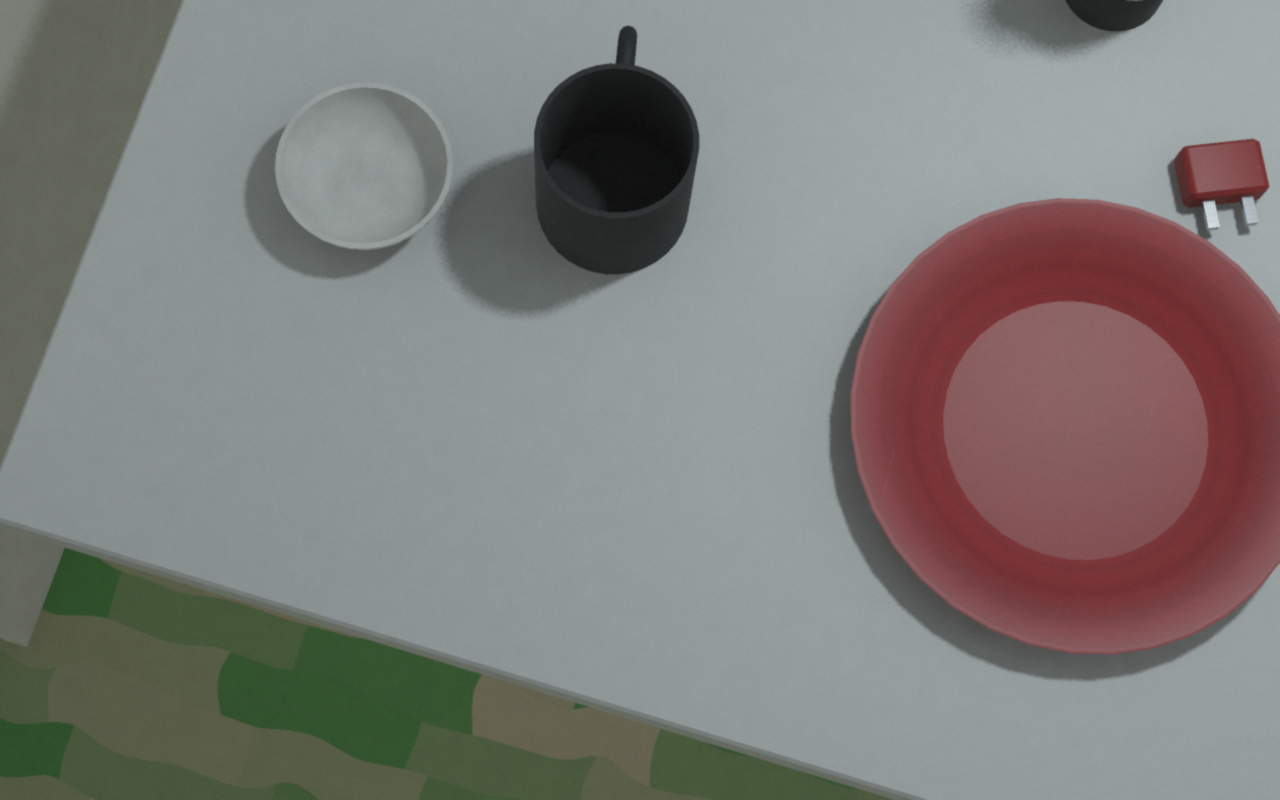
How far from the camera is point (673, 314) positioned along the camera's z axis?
113.1cm

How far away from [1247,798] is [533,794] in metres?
0.885

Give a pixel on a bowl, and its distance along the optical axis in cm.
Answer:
(364,166), 114.2 cm

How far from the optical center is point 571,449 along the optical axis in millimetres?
1110

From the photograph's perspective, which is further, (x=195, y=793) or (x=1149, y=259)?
(x=195, y=793)

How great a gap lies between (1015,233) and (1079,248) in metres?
0.037

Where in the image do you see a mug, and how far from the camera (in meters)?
(615,164), 1.148 meters

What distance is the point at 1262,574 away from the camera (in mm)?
1082

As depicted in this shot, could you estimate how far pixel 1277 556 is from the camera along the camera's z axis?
1.085 meters

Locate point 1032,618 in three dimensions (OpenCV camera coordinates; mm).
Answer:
(204, 114, 1077)

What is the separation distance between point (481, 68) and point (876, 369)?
280mm

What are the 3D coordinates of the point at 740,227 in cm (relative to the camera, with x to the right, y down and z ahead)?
(5.6, -9.5, 114.5)

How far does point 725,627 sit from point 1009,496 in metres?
0.168

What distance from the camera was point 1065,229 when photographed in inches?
44.62

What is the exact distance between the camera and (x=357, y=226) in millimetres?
1132

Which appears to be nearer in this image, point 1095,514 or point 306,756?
point 1095,514

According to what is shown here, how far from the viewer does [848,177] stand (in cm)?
115.5

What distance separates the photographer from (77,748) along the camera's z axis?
1842 millimetres
